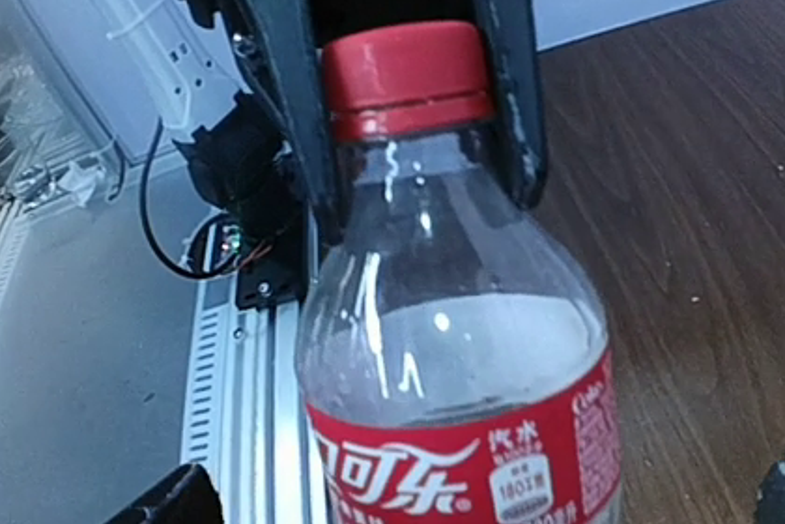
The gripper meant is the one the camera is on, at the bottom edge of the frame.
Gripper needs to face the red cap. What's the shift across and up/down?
Left: 1.3 centimetres; up: 6.1 centimetres
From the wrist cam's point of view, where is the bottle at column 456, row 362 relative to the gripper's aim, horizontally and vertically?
Left: 0.5 centimetres; up: 2.2 centimetres
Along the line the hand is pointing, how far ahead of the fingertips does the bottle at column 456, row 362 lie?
1.3 centimetres
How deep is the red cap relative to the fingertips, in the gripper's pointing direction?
3.4 centimetres
